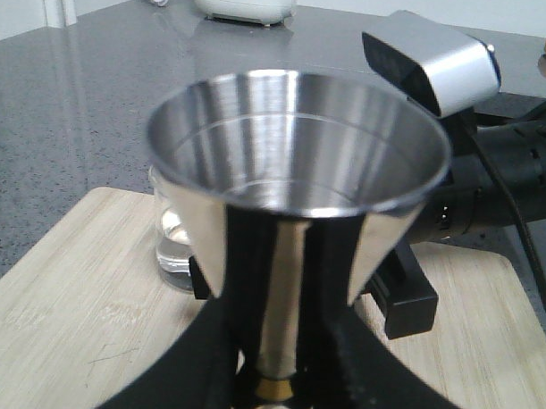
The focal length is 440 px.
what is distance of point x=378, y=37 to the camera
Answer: Point x=378, y=37 sits about 195 mm away.
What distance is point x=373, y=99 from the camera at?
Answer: The camera is 97 mm from point x=373, y=99.
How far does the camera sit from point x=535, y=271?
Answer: Roughly 187 mm from the viewpoint.
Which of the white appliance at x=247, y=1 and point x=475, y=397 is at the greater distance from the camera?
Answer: The white appliance at x=247, y=1, it's more distant.
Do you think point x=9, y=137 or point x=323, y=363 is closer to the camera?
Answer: point x=323, y=363
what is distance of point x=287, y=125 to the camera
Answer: It's 106 mm away.
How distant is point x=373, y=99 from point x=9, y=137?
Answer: Best guess: 390 mm.
